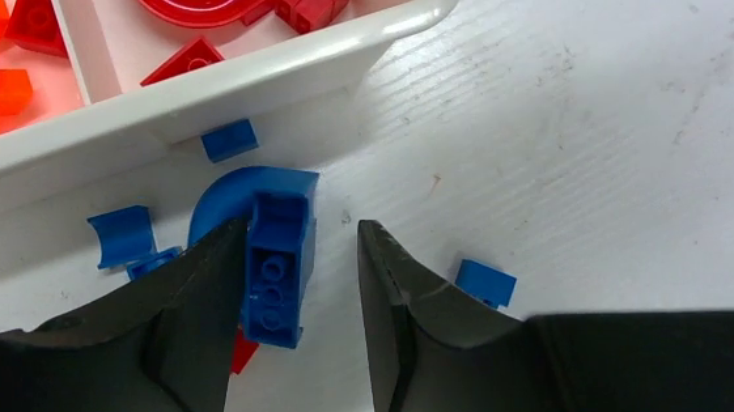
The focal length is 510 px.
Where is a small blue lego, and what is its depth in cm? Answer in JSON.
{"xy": [480, 281], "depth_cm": 15.8}
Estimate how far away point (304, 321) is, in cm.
16.0
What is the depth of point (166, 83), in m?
0.103
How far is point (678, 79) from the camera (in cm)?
17.8
